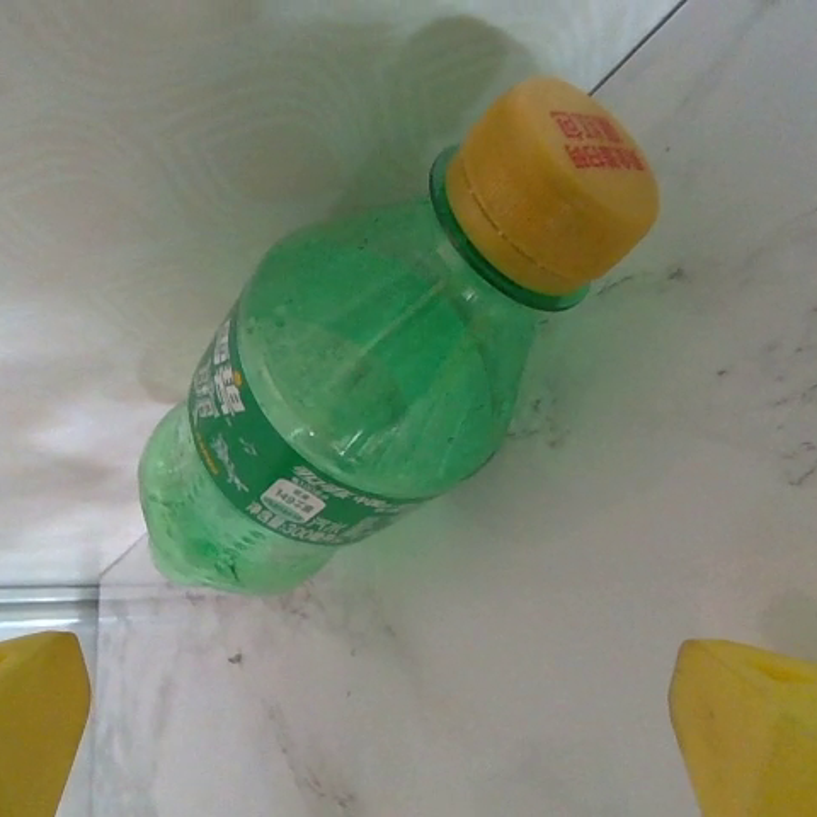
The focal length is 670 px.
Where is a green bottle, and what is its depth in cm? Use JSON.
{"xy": [356, 378], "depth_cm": 11.4}
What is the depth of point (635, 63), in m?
0.130
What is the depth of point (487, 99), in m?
0.137
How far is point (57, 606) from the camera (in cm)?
59.5
